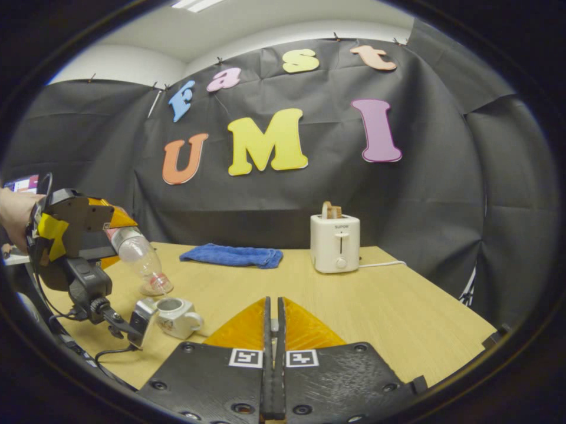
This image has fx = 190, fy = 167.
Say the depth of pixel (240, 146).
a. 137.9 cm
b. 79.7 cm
b

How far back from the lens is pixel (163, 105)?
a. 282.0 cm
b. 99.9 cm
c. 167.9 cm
b

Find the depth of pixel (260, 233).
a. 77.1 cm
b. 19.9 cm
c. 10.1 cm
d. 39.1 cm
a

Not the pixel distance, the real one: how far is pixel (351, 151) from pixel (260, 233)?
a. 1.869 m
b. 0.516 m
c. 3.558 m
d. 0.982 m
b

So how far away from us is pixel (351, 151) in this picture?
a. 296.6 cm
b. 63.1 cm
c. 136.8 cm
b

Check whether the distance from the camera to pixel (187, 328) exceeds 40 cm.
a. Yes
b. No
b

